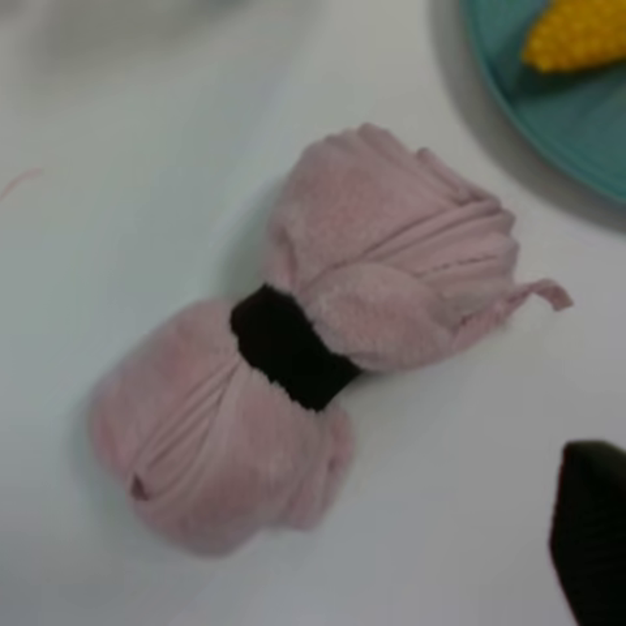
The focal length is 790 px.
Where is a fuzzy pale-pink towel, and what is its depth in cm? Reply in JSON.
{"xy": [222, 433], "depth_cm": 30.9}
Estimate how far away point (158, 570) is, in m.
0.41
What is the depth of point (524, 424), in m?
0.36
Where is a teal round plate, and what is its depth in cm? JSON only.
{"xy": [569, 114], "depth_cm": 34.0}
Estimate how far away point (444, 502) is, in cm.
36.9
